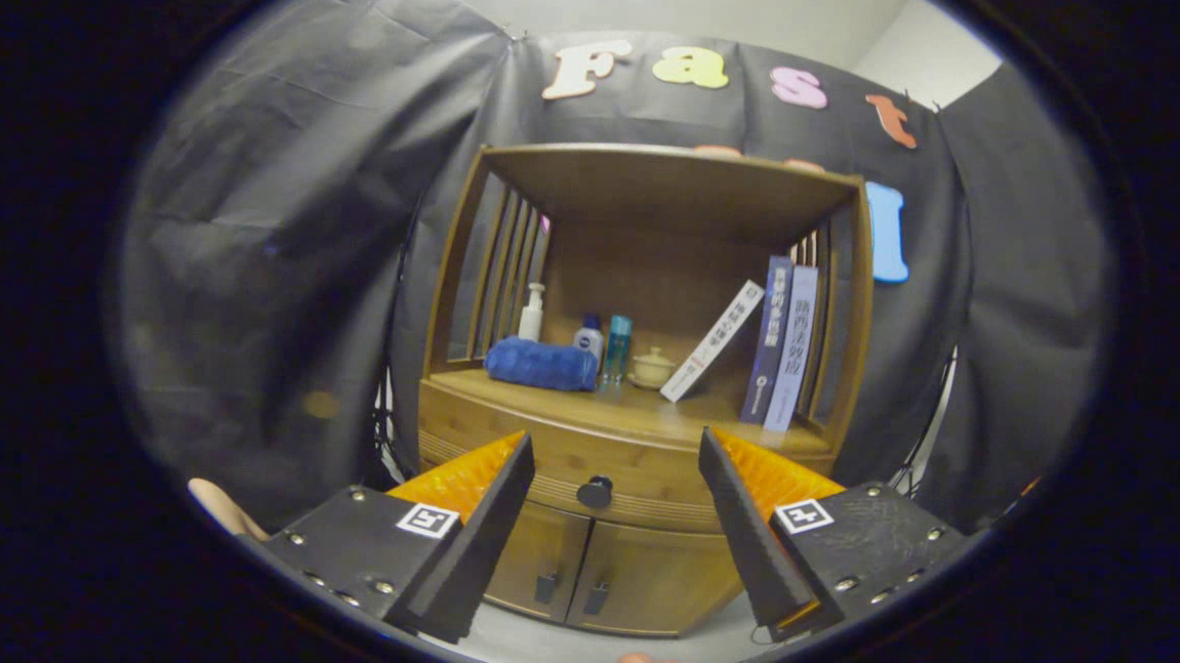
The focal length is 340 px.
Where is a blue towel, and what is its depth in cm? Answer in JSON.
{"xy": [523, 362], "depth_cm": 46.6}
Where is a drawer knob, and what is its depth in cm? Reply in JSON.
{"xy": [596, 492], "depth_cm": 30.0}
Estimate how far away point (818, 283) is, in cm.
45.7
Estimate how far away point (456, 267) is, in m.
0.433
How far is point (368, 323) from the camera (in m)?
0.639
